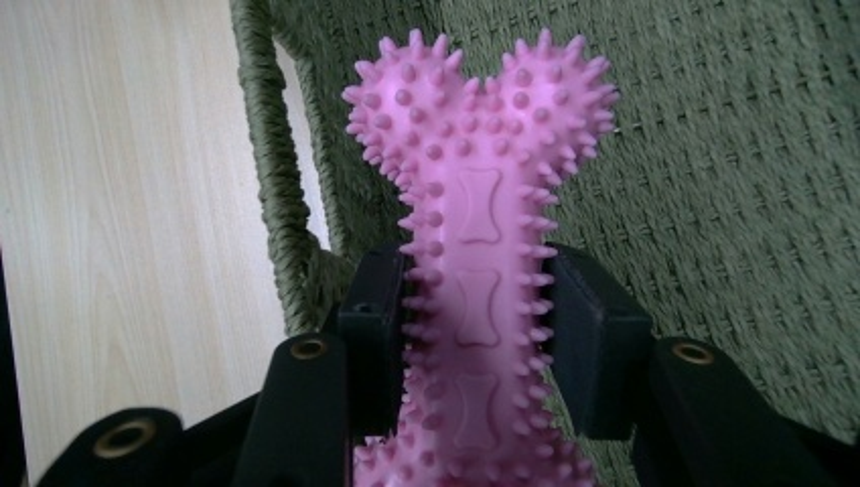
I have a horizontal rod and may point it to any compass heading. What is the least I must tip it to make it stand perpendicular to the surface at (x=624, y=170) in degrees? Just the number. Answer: 89
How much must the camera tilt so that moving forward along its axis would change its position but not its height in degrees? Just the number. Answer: 79
